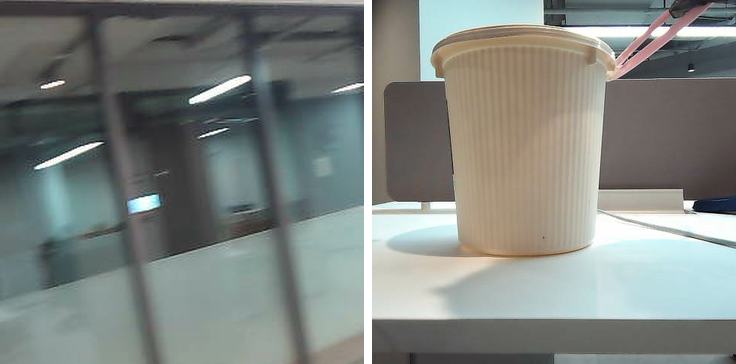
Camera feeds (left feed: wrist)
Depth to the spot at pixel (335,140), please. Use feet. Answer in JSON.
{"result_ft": 13.2}
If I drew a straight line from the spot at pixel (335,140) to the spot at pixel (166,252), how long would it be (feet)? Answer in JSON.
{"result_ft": 4.8}
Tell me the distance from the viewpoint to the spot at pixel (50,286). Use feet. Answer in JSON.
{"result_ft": 10.7}
